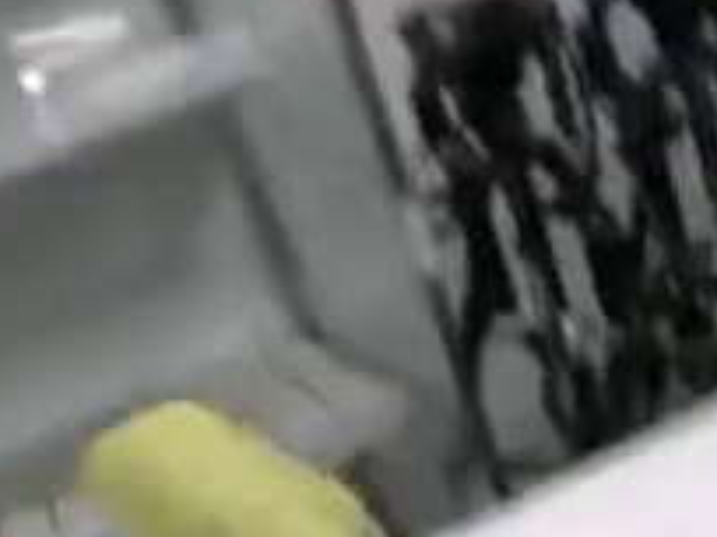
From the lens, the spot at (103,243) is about 1369 millimeters away.
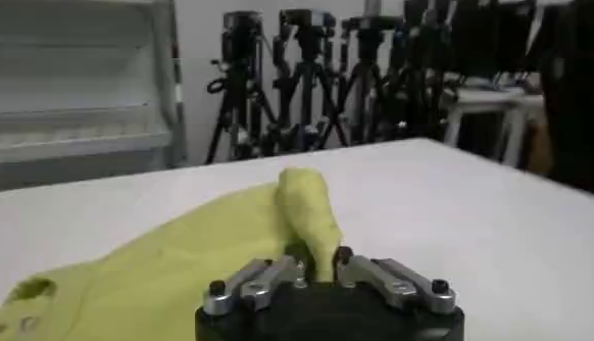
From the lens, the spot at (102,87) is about 1130 millimeters away.
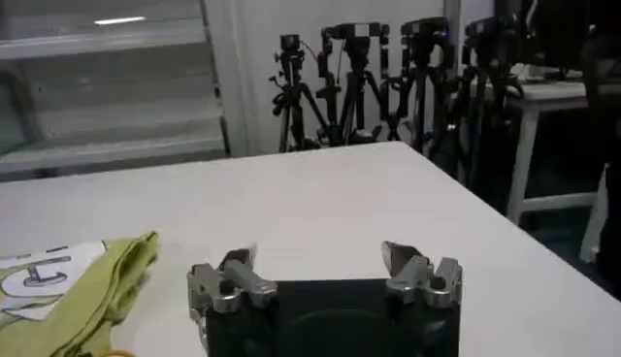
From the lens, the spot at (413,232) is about 411 millimeters away.
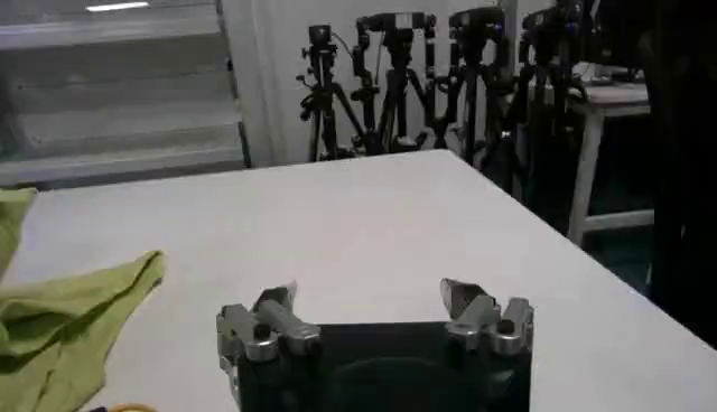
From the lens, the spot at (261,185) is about 638 millimeters away.
